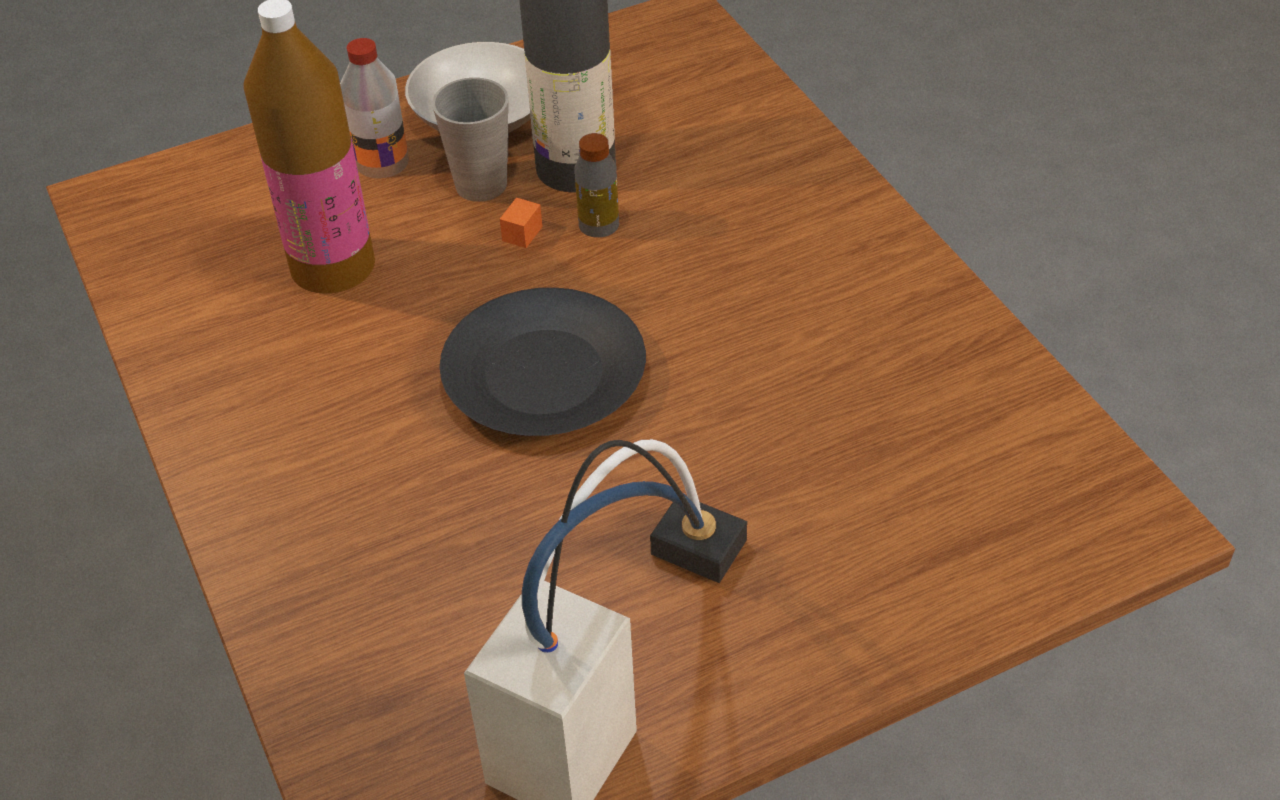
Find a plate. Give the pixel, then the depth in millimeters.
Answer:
(542, 361), 1594 millimeters

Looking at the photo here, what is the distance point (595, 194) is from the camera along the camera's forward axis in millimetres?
1677

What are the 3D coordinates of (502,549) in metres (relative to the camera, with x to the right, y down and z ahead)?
(-0.121, 0.131, 1.444)

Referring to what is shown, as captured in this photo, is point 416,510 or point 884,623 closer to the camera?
point 884,623

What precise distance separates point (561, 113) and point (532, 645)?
69.4 cm

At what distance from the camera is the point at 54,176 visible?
10.477 ft

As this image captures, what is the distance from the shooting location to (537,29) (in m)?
1.627

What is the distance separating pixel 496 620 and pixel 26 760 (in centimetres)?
122.3

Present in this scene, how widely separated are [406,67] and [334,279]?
1.838m

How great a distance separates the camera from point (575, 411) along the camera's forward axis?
60.73 inches

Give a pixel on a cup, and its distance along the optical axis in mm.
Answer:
(477, 140), 1693 mm

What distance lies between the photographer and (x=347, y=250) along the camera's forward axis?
1644mm

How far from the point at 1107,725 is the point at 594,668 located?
1.347 meters

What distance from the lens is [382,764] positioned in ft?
4.272

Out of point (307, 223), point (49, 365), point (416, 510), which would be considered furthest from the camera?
point (49, 365)

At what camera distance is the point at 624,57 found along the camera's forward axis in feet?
6.345

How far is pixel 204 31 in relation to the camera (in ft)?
11.519

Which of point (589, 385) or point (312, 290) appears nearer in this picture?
point (589, 385)

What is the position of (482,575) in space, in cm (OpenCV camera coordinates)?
(-13.7, 15.2, 142.6)
